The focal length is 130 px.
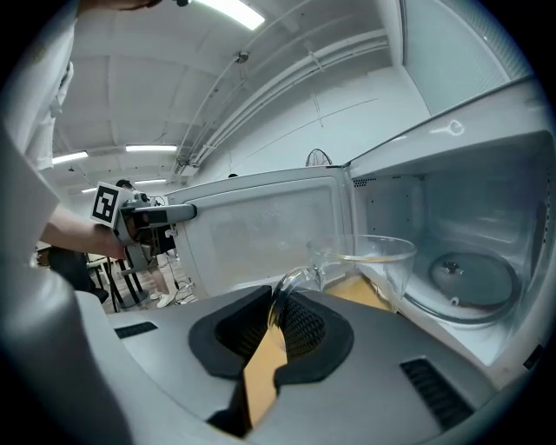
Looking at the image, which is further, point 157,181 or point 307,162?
point 157,181

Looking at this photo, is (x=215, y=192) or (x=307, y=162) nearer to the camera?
(x=215, y=192)

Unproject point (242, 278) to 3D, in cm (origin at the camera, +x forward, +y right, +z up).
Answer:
(23.4, -6.3, -11.5)

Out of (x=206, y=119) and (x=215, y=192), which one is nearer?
(x=215, y=192)

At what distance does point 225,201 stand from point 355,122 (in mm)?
2023

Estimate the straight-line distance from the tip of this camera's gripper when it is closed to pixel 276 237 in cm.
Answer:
13.0

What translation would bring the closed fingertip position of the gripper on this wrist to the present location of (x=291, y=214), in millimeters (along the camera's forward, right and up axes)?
(129, 35, 60)

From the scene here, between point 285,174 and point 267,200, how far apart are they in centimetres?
5.7

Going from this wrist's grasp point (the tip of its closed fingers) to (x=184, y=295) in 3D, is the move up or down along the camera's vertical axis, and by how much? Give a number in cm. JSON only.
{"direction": "down", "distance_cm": 94.1}

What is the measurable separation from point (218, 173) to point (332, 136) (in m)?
3.411

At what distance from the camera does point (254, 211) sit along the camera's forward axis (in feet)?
0.730

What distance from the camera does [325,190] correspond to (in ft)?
0.797

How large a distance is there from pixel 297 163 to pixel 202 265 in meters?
2.145

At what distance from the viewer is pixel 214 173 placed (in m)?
4.008

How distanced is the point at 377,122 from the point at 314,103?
1026 millimetres

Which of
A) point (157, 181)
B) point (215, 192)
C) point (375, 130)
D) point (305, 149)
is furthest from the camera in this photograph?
point (157, 181)

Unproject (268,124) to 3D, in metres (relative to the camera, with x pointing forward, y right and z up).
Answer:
(2.285, -0.156, 1.852)

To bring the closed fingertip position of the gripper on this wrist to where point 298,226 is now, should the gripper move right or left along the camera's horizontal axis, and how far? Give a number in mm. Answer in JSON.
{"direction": "right", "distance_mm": 48}

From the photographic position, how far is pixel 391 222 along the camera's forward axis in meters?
0.274

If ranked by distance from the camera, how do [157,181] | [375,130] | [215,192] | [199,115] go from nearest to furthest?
[215,192] → [375,130] → [199,115] → [157,181]

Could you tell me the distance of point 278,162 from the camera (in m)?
2.301

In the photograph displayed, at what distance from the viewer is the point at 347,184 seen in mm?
248

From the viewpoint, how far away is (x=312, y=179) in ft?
0.769

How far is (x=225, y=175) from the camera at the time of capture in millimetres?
3557

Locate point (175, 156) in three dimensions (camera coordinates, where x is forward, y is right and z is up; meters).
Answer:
(3.259, -3.077, 1.888)

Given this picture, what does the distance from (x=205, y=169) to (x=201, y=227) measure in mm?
5311

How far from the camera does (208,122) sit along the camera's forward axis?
8.578 feet
